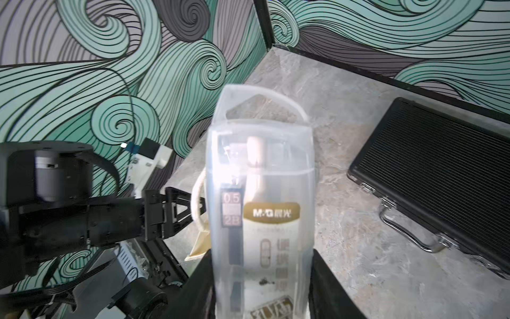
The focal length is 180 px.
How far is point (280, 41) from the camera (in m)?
0.668
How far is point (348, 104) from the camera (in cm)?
51.4
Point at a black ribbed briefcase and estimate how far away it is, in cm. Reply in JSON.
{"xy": [431, 163], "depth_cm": 35.7}
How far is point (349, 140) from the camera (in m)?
0.475
